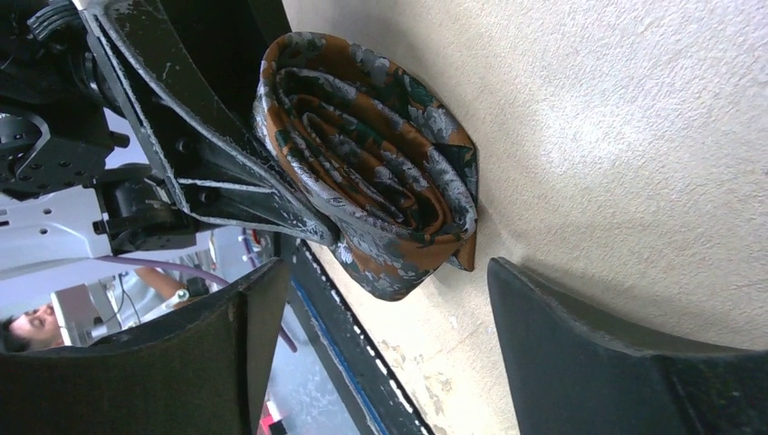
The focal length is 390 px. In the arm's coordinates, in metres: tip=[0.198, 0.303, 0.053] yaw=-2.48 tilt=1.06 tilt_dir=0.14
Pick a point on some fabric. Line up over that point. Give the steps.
Fabric: pixel (369, 144)
Going straight down, the gripper lands at: (388, 263)
Offset right in the image ≈ -0.025 m
Offset up in the image ≈ 0.040 m
Image right, in the arm's axes = (cos(yaw), sin(yaw)) = (cos(-2.48), sin(-2.48)) = (-0.789, -0.614)
Image up, in the arm's axes = (-sin(yaw), cos(yaw)) = (0.614, -0.789)
Move = offset right × image right + offset up × image up = -0.025 × (-0.789, -0.614) + 0.040 × (0.614, -0.789) = (0.044, -0.016) m
New position = tip + move = (0.198, 0.303) + (0.044, -0.016) = (0.242, 0.287) m
Distance to move = √(0.044² + (-0.016)²) = 0.047 m
Lined up already (within 0.02 m)? 0.047 ≥ 0.02, so no
